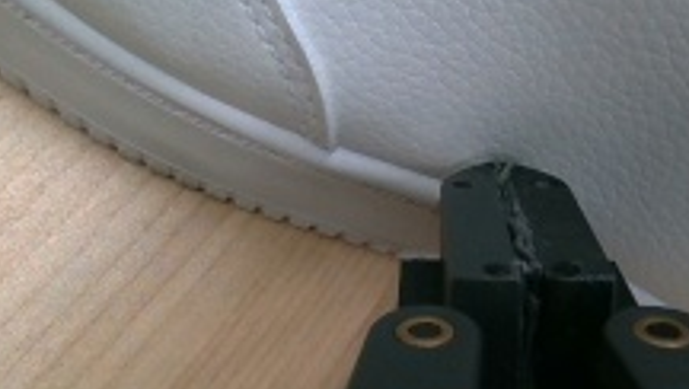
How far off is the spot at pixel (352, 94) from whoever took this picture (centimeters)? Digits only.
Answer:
11.5
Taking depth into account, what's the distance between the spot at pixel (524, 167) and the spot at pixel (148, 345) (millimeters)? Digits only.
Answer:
68
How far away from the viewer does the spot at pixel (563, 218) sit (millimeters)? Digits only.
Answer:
89
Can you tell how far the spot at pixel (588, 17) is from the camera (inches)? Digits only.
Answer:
4.0
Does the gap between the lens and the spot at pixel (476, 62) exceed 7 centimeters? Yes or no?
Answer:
yes
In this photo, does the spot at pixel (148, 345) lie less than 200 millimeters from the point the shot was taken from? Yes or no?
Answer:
yes
